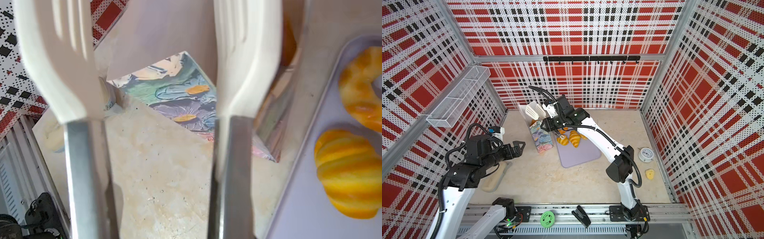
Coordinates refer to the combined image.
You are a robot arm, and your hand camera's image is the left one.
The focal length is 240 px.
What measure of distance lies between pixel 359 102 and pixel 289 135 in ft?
0.293

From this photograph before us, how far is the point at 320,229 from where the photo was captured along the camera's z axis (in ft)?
1.100

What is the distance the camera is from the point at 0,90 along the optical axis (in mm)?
504

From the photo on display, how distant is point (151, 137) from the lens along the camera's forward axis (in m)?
0.442

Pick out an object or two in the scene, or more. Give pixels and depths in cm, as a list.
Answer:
- ribbed bun [351,173]: 29.3 cm

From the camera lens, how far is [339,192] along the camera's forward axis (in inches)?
12.03

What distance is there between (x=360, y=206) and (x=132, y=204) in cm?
31.6

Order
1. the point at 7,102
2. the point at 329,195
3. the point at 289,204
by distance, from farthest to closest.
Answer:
the point at 7,102, the point at 289,204, the point at 329,195

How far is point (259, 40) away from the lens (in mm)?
64

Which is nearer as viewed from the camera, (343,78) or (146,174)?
(343,78)

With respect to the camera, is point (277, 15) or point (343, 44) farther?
point (343, 44)

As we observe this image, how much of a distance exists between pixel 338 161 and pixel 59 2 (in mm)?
323

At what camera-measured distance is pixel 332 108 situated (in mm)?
349

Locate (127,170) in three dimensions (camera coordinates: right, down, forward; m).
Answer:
(-0.118, 0.085, 0.447)

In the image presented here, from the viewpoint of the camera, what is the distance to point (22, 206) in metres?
0.520

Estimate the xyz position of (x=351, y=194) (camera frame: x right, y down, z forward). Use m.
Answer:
(0.170, 0.072, 0.298)

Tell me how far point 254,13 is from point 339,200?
0.306 m

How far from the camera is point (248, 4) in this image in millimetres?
65
